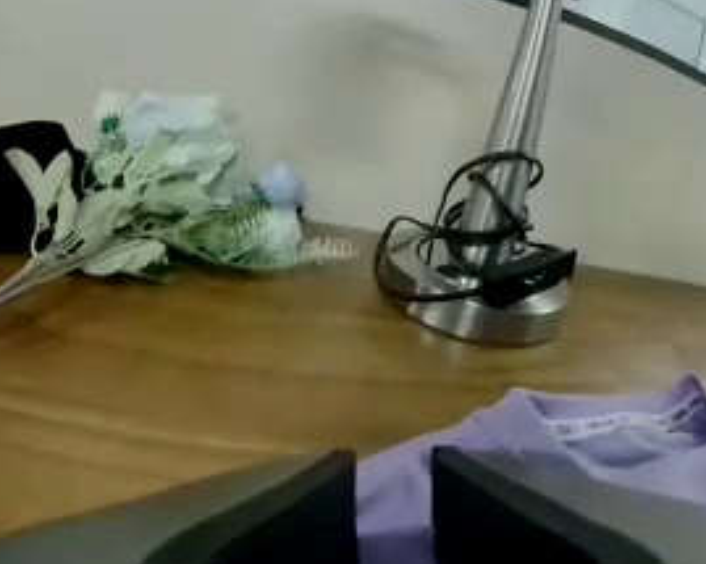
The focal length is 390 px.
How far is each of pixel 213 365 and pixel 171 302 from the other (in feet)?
0.211

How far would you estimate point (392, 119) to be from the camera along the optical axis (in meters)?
0.356

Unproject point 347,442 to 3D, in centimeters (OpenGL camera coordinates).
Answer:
(-0.3, -6.8, -16.4)

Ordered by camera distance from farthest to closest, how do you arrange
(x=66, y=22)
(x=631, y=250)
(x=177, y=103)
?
(x=631, y=250)
(x=66, y=22)
(x=177, y=103)

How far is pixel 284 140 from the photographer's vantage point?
1.188 feet

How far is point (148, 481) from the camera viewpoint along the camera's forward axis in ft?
0.424

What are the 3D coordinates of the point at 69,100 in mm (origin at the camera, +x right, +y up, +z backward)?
(-292, 179, -337)

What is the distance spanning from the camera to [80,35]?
0.311m

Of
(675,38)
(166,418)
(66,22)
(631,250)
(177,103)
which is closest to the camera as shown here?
(166,418)

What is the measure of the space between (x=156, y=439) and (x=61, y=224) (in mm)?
146

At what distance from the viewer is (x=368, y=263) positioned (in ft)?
1.065

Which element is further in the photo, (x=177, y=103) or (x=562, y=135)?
(x=562, y=135)

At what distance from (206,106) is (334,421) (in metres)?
0.190

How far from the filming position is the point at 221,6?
30.9 cm

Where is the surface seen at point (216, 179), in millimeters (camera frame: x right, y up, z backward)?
(-86, 63, -238)

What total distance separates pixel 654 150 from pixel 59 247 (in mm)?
556

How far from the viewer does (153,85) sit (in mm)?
336

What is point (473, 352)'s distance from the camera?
237mm

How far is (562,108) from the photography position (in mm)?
350

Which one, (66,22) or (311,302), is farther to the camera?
(66,22)

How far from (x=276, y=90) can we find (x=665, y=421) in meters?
0.391

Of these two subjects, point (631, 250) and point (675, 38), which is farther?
point (675, 38)

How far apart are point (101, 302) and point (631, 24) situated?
3920mm
